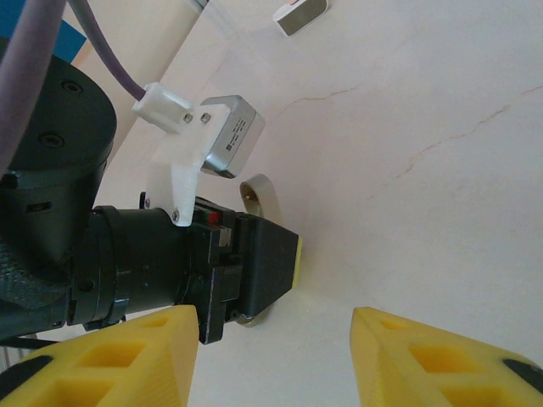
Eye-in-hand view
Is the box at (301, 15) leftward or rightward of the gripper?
right

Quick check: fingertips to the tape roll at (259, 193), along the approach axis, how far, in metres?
about 0.13 metres

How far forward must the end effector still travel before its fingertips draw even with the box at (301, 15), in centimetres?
about 38 centimetres

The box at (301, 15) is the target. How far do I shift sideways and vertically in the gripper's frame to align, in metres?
0.03 metres right, then 0.09 metres up

